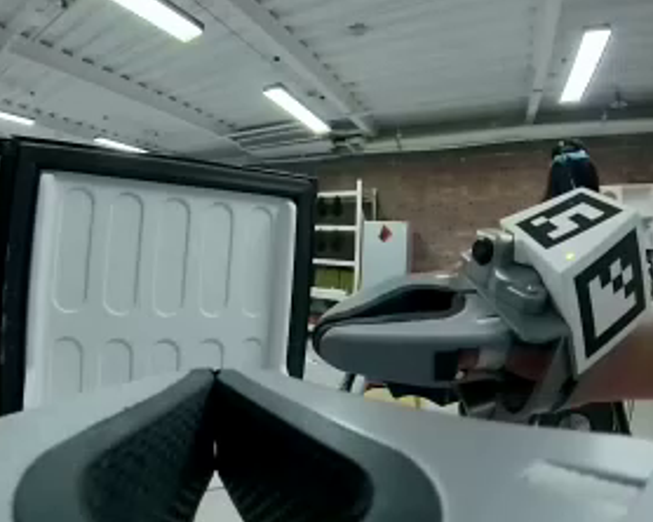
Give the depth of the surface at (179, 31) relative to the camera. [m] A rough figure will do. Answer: The depth is 1.91 m.
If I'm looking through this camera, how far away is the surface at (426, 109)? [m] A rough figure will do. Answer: 4.30 m or so.
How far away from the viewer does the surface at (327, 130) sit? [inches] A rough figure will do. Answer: It's roughly 164 in from the lens.
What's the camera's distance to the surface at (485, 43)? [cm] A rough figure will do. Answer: It's about 286 cm away.
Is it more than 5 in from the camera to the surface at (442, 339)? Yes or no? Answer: yes
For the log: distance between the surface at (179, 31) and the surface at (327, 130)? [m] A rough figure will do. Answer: Estimated: 2.46 m.
